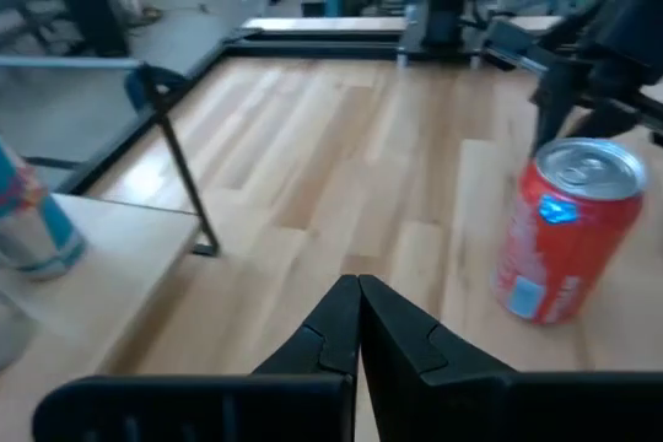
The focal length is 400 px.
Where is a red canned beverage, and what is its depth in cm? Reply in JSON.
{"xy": [578, 200], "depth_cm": 21.1}
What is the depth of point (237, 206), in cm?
41.9
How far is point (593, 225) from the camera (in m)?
0.212
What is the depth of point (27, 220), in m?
0.276
